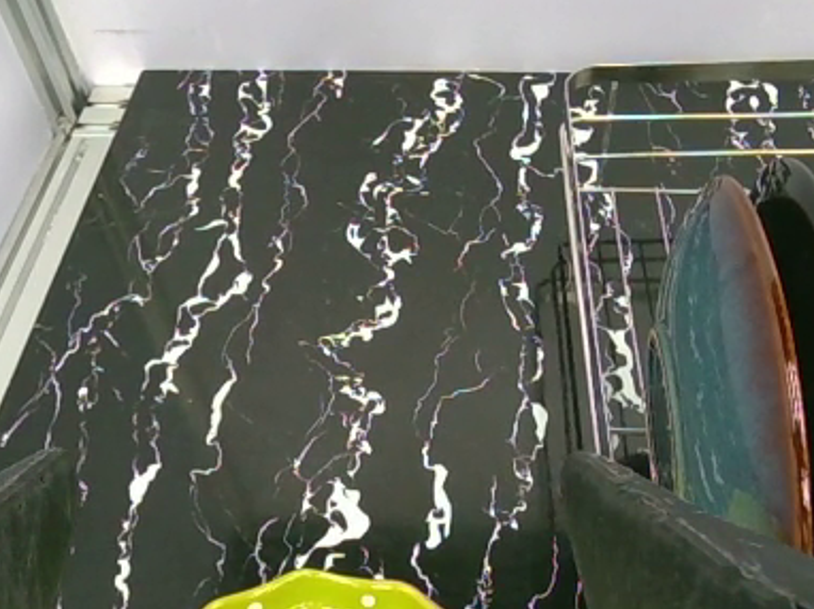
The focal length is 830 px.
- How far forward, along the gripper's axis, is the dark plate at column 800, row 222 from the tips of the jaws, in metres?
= 0.143
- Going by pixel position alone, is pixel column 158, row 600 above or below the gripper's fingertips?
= below
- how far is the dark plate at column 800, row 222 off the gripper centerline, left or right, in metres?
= right: 0.161
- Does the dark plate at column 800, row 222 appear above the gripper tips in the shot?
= yes
